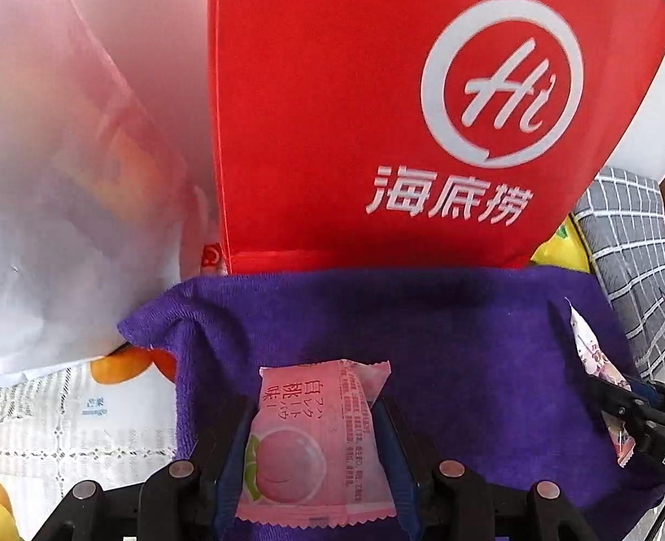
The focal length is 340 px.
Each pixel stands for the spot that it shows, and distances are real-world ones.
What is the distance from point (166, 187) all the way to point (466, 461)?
0.216 meters

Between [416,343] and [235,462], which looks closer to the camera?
[235,462]

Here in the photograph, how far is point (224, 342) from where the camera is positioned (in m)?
0.157

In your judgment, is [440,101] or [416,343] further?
[416,343]

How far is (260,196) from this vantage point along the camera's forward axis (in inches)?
5.32

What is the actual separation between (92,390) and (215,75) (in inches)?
6.66

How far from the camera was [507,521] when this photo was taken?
5.2cm

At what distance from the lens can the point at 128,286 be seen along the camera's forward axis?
135mm

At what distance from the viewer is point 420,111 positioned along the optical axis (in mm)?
115

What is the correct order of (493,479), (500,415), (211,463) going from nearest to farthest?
(211,463) < (493,479) < (500,415)

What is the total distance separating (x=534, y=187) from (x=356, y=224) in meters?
0.103

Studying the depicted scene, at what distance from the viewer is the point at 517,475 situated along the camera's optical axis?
0.151 metres

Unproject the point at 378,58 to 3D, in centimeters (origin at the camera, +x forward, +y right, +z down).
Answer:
(9.5, 1.6, -7.1)

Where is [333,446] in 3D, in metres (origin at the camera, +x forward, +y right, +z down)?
(0.088, 0.001, 0.051)

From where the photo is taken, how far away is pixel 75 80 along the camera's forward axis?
8.1 centimetres

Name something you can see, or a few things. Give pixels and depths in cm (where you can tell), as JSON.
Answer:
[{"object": "pink peach snack packet", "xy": [315, 448], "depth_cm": 8.7}, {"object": "red paper bag", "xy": [375, 104], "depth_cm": 11.0}, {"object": "fruit-print cover", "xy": [20, 459]}, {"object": "purple towel", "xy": [457, 344], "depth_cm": 20.0}, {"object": "white plastic bag", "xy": [20, 186]}]

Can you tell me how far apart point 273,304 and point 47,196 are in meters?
0.121

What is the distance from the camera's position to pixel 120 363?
0.518 ft
